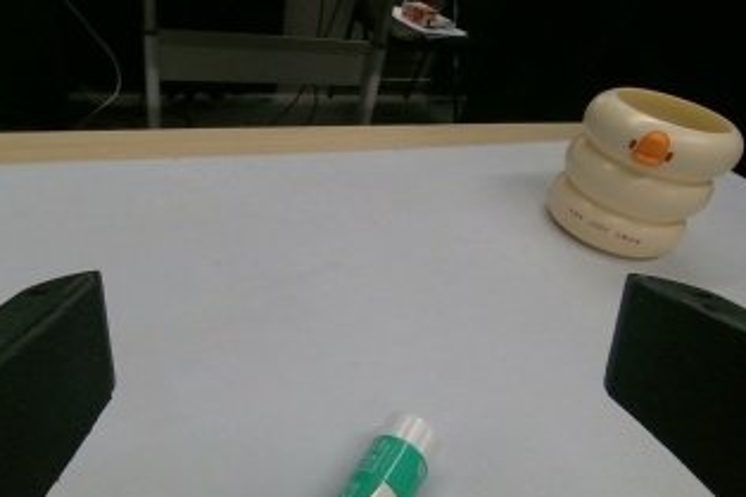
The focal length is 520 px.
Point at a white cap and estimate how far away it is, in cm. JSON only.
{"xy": [405, 426], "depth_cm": 21.0}
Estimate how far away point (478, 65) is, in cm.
150.0
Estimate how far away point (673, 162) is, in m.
0.34
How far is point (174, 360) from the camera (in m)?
0.25
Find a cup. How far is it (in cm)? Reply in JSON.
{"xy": [652, 148], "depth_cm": 33.4}
